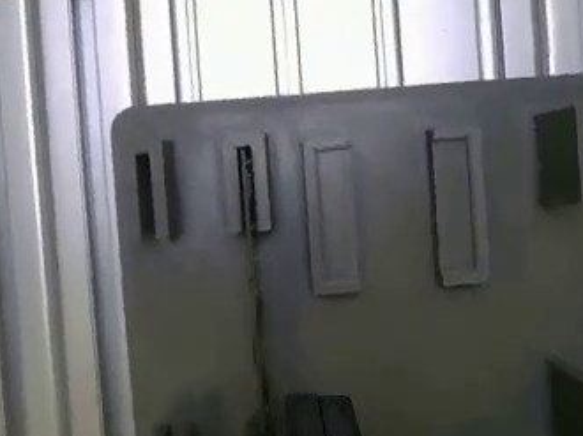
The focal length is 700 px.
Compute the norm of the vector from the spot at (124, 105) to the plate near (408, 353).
It's about 14.7 centimeters.
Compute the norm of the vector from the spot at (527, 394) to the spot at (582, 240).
It's about 6.2 centimeters.
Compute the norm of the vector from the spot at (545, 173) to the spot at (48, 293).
It's about 19.6 centimeters.
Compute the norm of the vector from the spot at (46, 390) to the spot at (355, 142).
It's about 15.7 centimeters.
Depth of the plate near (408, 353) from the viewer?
Maybe 26.8 centimeters.
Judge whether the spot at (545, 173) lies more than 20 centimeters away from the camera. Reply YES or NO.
YES.
